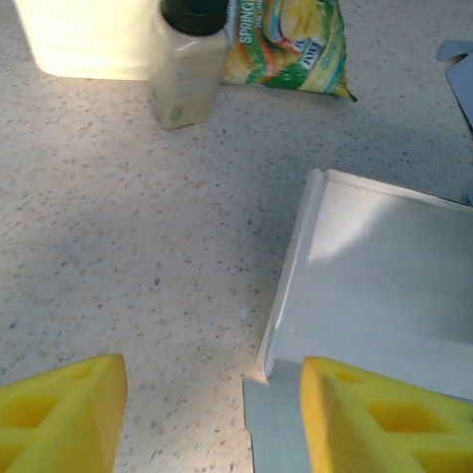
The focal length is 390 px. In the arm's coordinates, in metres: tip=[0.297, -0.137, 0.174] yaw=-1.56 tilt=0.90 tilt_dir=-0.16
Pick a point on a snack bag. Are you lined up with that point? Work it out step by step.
Snack bag: at (287, 40)
Where the gripper would land, going straight down: (159, 391)
Error right in the picture: about 0.091 m
Error up in the picture: about 0.283 m
Picture right, in the arm's axes = (cos(yaw), sin(yaw)) = (cos(-1.56), sin(-1.56)) = (0.011, -1.000)
Picture up, in the arm's axes = (-sin(yaw), cos(yaw)) = (1.000, 0.011)
Move = error right * picture right + error up * picture up = 0.091 * (0.011, -1.000) + 0.283 * (1.000, 0.011) = (0.284, -0.088) m
New position = tip + move = (0.297, -0.137) + (0.284, -0.088) = (0.581, -0.225) m
Length of the move = sqrt(0.284^2 + (-0.088)^2) = 0.297 m
Lined up (within 0.02 m)? 0.297 >= 0.02, so no
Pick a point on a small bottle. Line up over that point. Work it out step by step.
Small bottle: at (186, 69)
Where the gripper would land, going straight down: (159, 391)
Error right in the picture: about 0.000 m
Error up in the picture: about 0.197 m
Picture right, in the arm's axes = (cos(yaw), sin(yaw)) = (cos(-1.56), sin(-1.56)) = (0.011, -1.000)
Picture up, in the arm's axes = (-sin(yaw), cos(yaw)) = (1.000, 0.011)
Move = error right * picture right + error up * picture up = 0.000 * (0.011, -1.000) + 0.197 * (1.000, 0.011) = (0.197, 0.002) m
New position = tip + move = (0.297, -0.137) + (0.197, 0.002) = (0.494, -0.135) m
Length of the move = sqrt(0.197^2 + 0.002^2) = 0.197 m
Lined up to begin with (within 0.02 m)? 0.197 >= 0.02, so no
